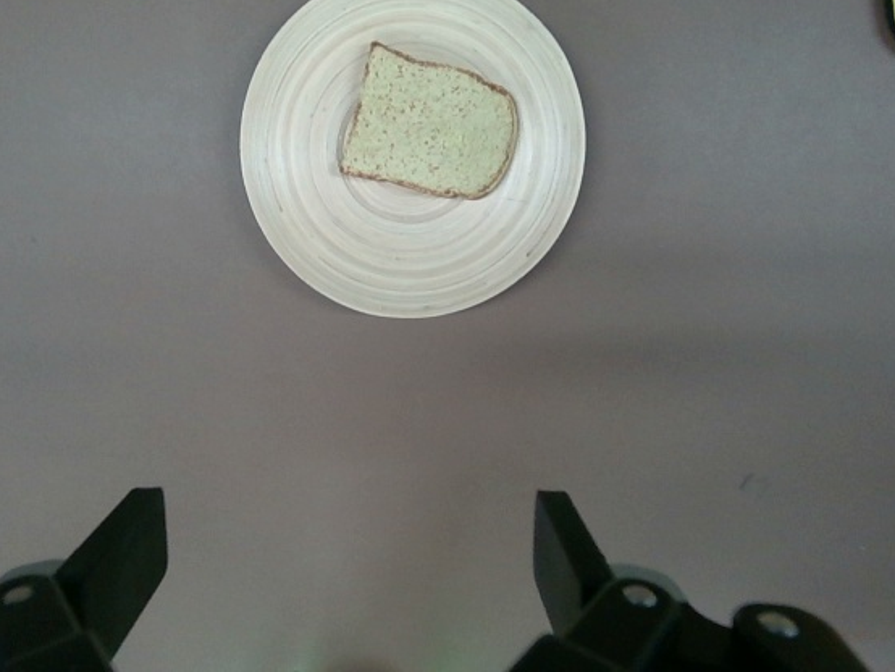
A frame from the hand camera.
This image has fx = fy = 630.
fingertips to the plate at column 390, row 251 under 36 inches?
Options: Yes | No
Yes

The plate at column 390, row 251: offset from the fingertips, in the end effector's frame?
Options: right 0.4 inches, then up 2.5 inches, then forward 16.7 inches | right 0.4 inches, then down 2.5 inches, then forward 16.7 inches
right 0.4 inches, then up 2.5 inches, then forward 16.7 inches

